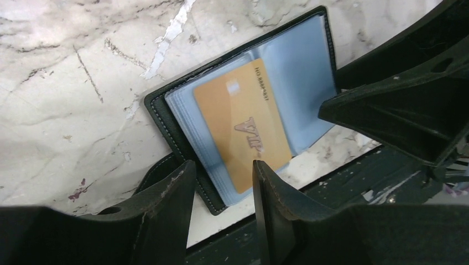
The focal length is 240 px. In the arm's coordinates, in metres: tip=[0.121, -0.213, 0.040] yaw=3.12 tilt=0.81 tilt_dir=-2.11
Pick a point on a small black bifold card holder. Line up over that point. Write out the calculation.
Small black bifold card holder: pixel (183, 154)
Spot straight below the gripper: (213, 158)
Error right in the picture ≈ -0.020 m
Error up in the picture ≈ 0.005 m
Picture right, in the arm's axes = (cos(yaw), sin(yaw)) = (cos(3.12), sin(3.12)) = (-1.000, 0.022)
Picture up, in the arm's axes = (-sin(yaw), cos(yaw)) = (-0.022, -1.000)
Move = error right * picture right + error up * picture up = -0.020 * (-1.000, 0.022) + 0.005 * (-0.022, -1.000) = (0.020, -0.005) m
New position = tip + move = (0.121, -0.213) + (0.020, -0.005) = (0.141, -0.218) m
Length of the move = sqrt(0.020^2 + (-0.005)^2) = 0.021 m
Lined up already (within 0.02 m)? 0.021 >= 0.02, so no
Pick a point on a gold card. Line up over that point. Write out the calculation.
Gold card: pixel (235, 99)
Spot straight below the gripper: (213, 158)
Error right in the picture ≈ 0.013 m
Error up in the picture ≈ 0.040 m
Picture right, in the arm's axes = (cos(yaw), sin(yaw)) = (cos(3.12), sin(3.12)) = (-1.000, 0.022)
Picture up, in the arm's axes = (-sin(yaw), cos(yaw)) = (-0.022, -1.000)
Move = error right * picture right + error up * picture up = 0.013 * (-1.000, 0.022) + 0.040 * (-0.022, -1.000) = (-0.014, -0.040) m
New position = tip + move = (0.121, -0.213) + (-0.014, -0.040) = (0.107, -0.253) m
Length of the move = sqrt((-0.014)^2 + (-0.040)^2) = 0.042 m
Lined up already (within 0.02 m)? 0.042 >= 0.02, so no
